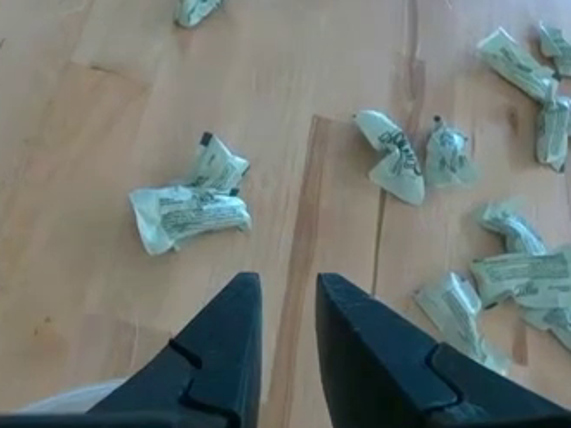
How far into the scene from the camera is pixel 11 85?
0.26 m

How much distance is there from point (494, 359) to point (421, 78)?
0.550ft

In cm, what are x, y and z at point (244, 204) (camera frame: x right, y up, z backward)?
(-2.0, 0.5, -26.8)

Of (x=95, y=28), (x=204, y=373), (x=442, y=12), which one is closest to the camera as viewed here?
(x=204, y=373)

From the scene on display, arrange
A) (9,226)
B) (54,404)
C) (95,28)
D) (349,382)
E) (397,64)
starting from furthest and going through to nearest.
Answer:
(397,64) → (95,28) → (9,226) → (54,404) → (349,382)

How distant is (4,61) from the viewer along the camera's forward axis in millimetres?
268

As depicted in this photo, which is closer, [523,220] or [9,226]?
[9,226]

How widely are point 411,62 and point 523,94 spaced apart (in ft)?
0.26

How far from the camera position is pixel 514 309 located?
0.30 m

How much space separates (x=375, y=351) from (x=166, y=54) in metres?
0.26

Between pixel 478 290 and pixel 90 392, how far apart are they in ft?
0.65

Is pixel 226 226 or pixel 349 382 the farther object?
pixel 226 226

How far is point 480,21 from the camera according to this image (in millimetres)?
384

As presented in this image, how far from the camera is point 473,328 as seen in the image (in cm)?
27.6

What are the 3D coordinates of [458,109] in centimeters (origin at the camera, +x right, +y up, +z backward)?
(10.4, 6.3, -34.6)

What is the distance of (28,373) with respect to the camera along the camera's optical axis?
219mm

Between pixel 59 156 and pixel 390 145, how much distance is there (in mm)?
167

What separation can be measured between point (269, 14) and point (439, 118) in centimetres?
11.5

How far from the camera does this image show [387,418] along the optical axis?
74 mm

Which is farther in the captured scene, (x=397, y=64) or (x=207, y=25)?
(x=397, y=64)

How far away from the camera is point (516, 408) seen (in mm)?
63

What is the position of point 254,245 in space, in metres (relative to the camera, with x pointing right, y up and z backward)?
(-0.015, -0.015, -0.271)

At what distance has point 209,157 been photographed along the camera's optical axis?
0.870 feet
